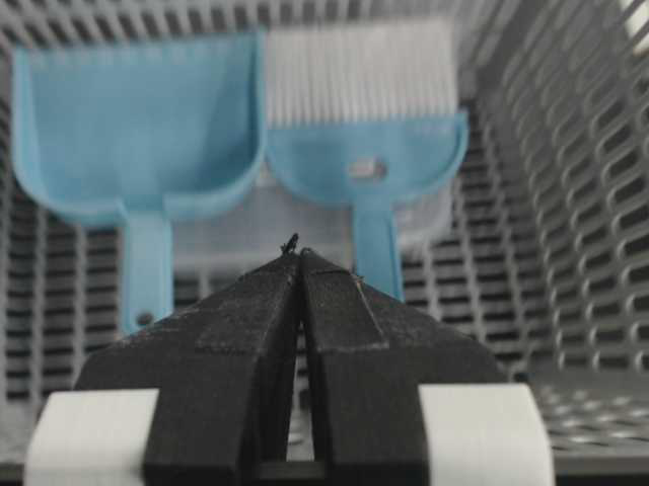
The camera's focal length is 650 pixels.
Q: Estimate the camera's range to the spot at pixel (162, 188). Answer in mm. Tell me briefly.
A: Somewhere near 389 mm.
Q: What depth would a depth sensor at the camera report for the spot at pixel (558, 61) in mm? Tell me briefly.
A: 426 mm from the camera.
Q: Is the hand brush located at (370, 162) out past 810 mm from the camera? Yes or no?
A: no
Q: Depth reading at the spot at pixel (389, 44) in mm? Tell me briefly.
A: Approximately 431 mm.
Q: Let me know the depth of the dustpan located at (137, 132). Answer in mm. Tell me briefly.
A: Roughly 403 mm.
